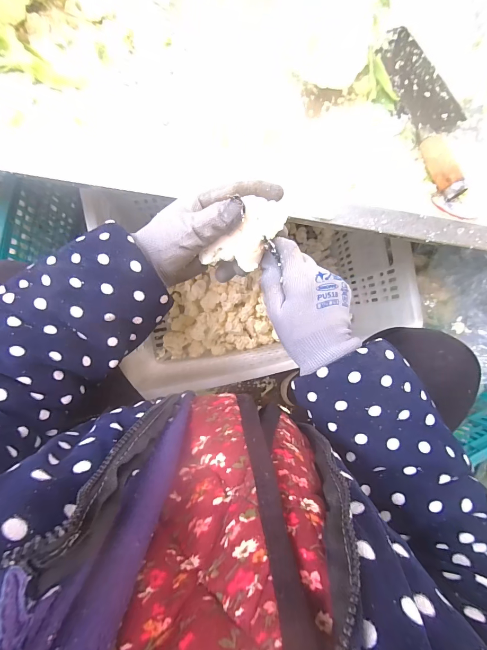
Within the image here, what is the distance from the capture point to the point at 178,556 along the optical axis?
0.529 feet

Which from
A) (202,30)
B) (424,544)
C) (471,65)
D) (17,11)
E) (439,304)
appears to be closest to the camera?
(424,544)

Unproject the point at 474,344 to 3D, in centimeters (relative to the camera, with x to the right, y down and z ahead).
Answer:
(50.8, 4.4, 67.9)

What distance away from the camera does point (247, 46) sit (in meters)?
0.417

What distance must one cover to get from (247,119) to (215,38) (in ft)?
0.364

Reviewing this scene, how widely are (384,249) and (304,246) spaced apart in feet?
0.721

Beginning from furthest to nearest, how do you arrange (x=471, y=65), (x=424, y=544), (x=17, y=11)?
(x=471, y=65), (x=17, y=11), (x=424, y=544)

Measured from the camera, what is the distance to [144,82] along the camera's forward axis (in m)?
0.399

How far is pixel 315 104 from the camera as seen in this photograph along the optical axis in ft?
1.384

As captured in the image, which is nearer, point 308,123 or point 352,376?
point 352,376

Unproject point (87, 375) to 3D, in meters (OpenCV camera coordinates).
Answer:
(-0.135, 0.043, 0.270)

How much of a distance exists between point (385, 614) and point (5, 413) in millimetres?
258

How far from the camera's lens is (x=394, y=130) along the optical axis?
0.430 metres

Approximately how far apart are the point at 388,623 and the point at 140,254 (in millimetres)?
268

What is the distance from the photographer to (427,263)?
2.166 feet

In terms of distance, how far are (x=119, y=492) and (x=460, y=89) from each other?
650 millimetres

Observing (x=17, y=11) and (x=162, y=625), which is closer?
(x=162, y=625)

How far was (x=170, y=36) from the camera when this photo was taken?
0.402 metres

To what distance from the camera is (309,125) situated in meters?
0.422

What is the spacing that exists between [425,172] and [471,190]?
71mm

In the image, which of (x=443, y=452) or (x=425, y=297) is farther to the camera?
(x=425, y=297)

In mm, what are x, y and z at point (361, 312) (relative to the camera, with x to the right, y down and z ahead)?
(268, -28, 704)

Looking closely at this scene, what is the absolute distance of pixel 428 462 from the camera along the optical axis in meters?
0.239
